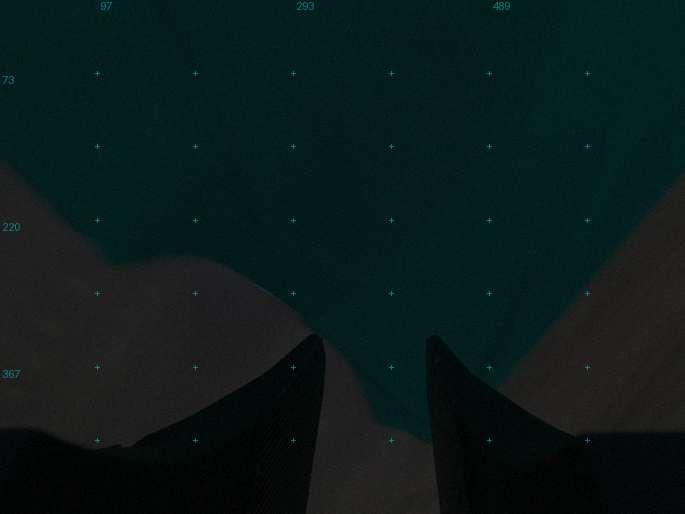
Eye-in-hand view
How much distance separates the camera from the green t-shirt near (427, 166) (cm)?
21.1 centimeters
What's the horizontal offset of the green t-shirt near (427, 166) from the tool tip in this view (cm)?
2.1 centimeters to the right
